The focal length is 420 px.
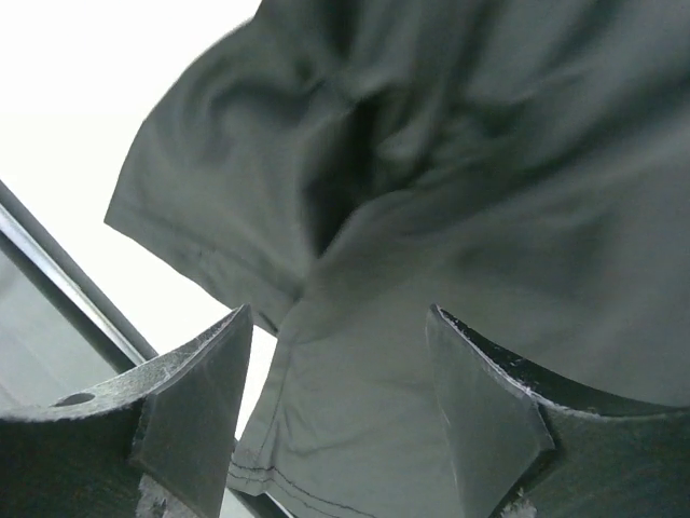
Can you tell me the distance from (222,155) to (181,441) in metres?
0.122

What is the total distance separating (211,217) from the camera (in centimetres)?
18.8

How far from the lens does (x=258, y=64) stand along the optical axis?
0.531 feet

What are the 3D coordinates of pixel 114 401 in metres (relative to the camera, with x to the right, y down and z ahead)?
(-0.039, 0.024, 0.072)

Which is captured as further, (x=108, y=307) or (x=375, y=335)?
(x=108, y=307)

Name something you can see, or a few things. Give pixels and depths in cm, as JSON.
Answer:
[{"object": "cloth", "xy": [485, 194], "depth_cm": 16.5}]

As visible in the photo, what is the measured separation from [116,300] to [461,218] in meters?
0.177

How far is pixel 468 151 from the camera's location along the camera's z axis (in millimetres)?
159

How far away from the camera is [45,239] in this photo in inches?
8.32

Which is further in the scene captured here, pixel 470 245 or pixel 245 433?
pixel 245 433

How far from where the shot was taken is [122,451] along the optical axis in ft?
0.208

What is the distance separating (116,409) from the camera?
2.58 inches

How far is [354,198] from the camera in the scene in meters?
0.174

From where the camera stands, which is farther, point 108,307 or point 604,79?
point 108,307

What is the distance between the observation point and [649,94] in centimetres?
14.3

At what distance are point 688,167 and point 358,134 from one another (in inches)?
4.66

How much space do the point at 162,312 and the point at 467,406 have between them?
0.555 ft

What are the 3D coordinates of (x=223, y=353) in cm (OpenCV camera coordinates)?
(-3.3, 2.6, 11.6)
